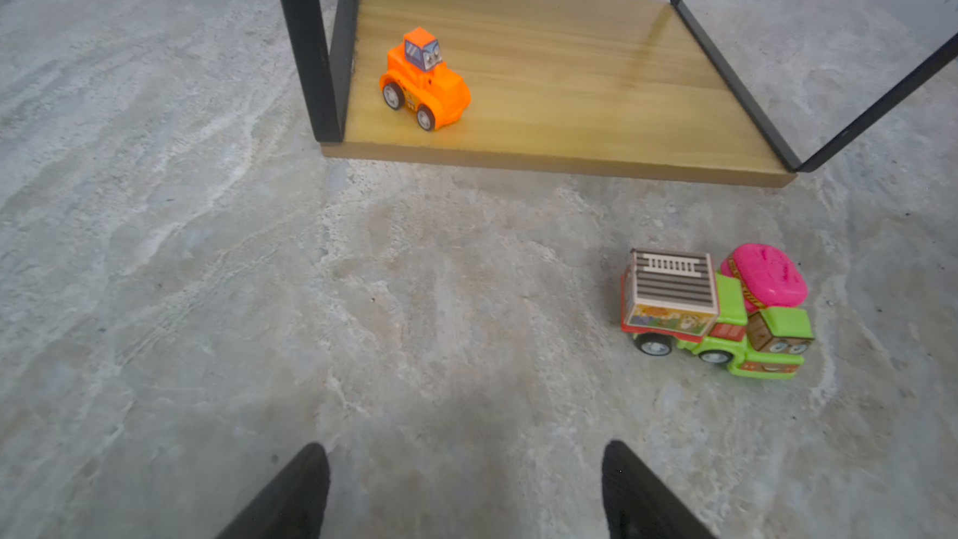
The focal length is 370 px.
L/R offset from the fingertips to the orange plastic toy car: 20 mm to the left
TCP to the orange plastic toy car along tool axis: 141 mm
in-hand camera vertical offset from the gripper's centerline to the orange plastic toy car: 75 mm up
